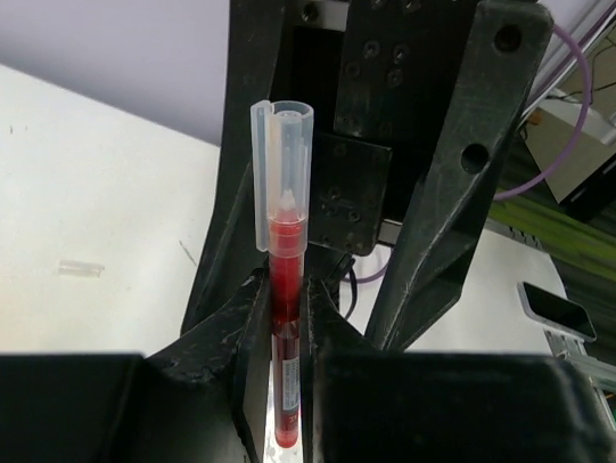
Input: The red pen at x=285, y=258 is how far from the camera?
Output: approx. 0.121 m
Input: Could you estimate how far the spot at x=553, y=354 is from the camera?
Output: approx. 0.709 m
Input: Work out how far the spot at x=11, y=327 is from the camera's viewpoint.
Output: approx. 0.413 m
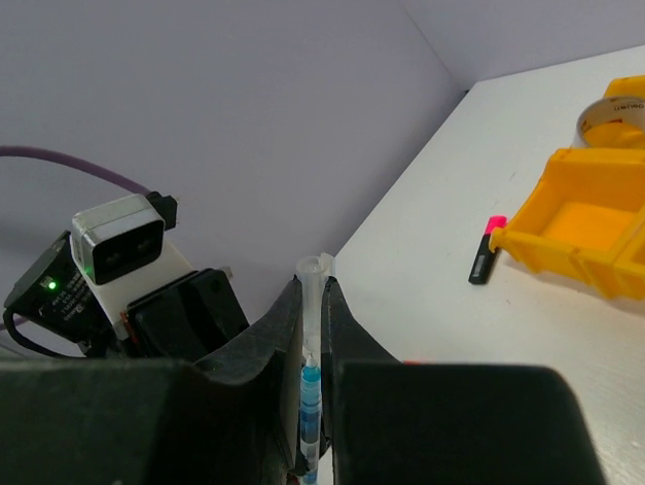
Input: The pink-capped marker at x=484, y=249 is how far from the camera?
Output: approx. 0.537 m
Input: Could you estimate how far the spot at x=558, y=87 is from the camera?
Output: approx. 0.671 m
Input: Work out how far the spot at x=195, y=10 is from the camera's viewpoint.
Output: approx. 0.714 m
